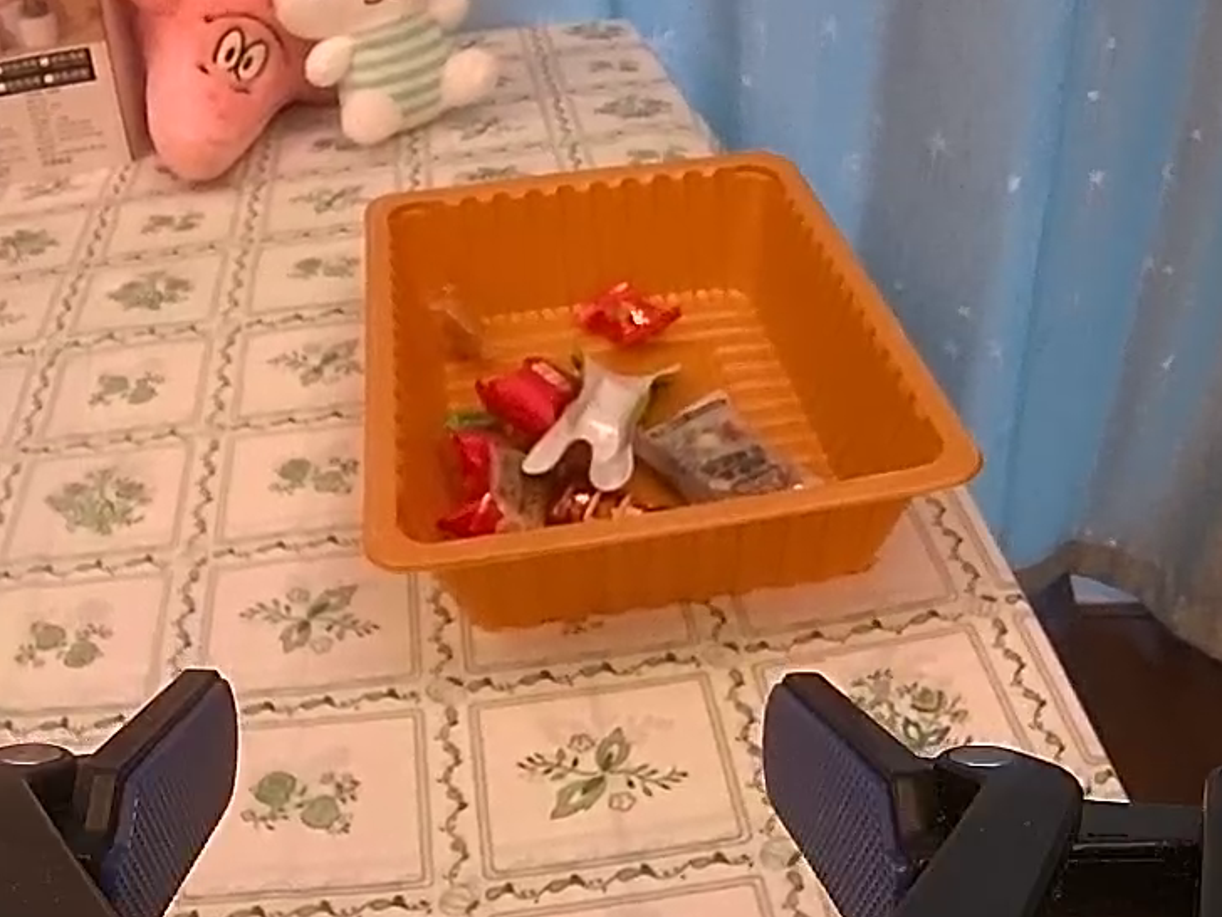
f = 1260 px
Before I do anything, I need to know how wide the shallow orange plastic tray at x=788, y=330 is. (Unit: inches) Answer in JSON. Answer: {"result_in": 8.3}
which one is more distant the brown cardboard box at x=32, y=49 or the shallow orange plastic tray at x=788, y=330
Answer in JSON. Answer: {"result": "brown cardboard box"}
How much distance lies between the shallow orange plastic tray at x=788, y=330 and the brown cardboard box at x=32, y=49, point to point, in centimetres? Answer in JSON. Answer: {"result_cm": 53.2}
